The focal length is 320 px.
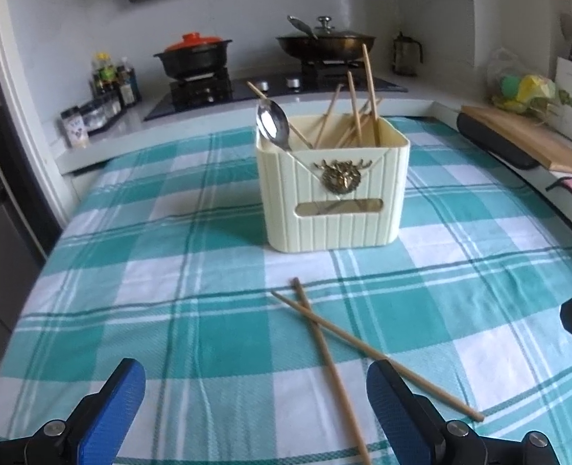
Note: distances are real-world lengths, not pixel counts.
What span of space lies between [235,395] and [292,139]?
31.0cm

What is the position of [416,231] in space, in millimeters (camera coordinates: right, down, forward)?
(170, -5, 386)

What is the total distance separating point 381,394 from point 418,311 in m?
0.21

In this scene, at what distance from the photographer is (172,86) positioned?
33.88 inches

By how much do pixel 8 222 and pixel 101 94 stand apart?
0.55 m

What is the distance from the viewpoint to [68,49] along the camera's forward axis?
2.382 ft

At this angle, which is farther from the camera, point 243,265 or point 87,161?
point 87,161

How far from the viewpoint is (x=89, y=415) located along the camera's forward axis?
0.07 metres

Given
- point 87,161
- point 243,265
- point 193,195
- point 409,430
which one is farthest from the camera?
point 87,161

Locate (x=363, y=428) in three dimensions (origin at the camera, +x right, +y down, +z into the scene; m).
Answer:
(0.062, 0.142, 0.197)

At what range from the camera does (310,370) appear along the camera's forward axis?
9.58 inches

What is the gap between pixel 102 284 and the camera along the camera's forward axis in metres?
0.34

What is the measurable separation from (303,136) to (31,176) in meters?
0.68

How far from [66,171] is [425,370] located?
88.7 cm

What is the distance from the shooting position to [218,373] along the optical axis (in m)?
0.24

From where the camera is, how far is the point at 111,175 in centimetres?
62.7

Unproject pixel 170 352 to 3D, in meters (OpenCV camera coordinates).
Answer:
(-0.106, 0.110, 0.263)

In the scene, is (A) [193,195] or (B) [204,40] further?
(B) [204,40]

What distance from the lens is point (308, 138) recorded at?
40.3 cm

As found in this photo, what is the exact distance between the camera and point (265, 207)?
13.56 inches

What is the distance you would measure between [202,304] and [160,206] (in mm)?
237

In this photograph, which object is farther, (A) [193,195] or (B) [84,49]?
(B) [84,49]

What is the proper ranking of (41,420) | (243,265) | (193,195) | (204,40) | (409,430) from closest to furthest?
(409,430)
(41,420)
(243,265)
(193,195)
(204,40)
